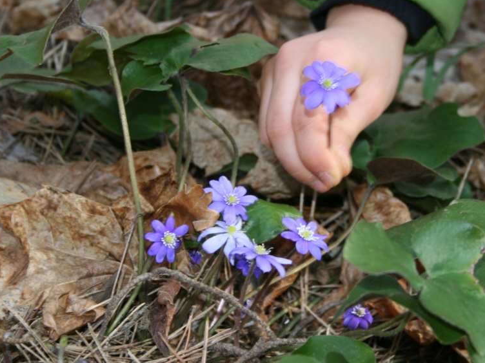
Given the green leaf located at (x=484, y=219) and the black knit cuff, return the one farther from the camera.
The black knit cuff
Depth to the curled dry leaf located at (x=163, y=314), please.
About 25.2 cm
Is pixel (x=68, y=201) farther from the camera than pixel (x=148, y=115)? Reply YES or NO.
NO
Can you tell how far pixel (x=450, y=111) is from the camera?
About 33.1 cm
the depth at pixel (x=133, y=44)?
About 29.2 cm
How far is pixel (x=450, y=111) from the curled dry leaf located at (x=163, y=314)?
About 17.9 cm
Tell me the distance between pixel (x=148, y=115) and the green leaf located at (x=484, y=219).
About 18.5 cm
